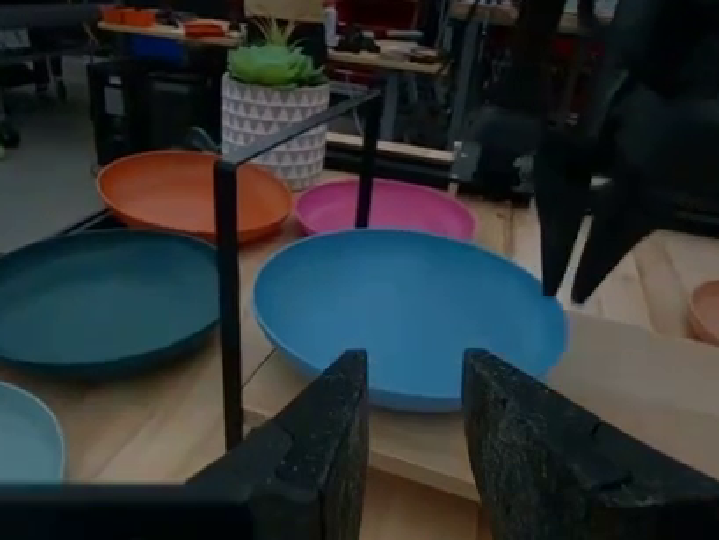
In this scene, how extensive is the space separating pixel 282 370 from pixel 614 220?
217 mm

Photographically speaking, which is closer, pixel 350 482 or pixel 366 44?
pixel 350 482

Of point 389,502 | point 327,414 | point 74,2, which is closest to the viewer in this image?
point 327,414

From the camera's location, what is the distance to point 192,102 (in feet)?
9.241

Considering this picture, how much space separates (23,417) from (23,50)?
398.5 cm

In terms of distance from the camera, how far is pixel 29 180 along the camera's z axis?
9.568ft

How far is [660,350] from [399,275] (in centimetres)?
19.0

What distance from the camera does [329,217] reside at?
0.635m

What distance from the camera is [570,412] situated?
0.075 m

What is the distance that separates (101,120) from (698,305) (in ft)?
10.363

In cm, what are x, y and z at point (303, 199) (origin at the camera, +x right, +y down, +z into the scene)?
(-6.3, -7.9, 64.7)

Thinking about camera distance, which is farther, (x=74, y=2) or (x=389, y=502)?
(x=74, y=2)

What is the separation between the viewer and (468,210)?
666 millimetres

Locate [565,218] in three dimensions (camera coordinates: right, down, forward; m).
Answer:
(0.122, -0.030, 0.337)

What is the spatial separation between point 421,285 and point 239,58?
15.95 inches

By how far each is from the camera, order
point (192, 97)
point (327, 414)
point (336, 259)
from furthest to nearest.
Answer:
point (192, 97) > point (336, 259) > point (327, 414)

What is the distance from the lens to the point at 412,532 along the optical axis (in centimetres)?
29.4

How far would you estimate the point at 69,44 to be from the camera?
12.028 ft

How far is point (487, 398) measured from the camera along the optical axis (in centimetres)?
8.6

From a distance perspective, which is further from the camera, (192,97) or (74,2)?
(74,2)

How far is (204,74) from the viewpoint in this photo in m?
2.863

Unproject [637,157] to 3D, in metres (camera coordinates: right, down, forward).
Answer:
(0.147, -0.060, 0.299)

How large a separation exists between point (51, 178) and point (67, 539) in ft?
10.948
